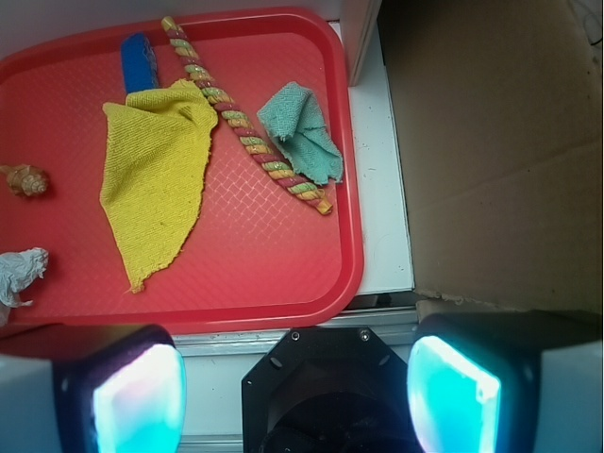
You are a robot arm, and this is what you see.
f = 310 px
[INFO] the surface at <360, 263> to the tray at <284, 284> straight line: 75 millimetres
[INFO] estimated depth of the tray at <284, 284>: 301 millimetres
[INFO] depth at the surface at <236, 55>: 317 millimetres
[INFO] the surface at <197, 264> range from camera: 302 millimetres
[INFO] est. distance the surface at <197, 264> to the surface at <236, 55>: 219 millimetres
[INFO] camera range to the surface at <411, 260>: 301 millimetres
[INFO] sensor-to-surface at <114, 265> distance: 302 millimetres
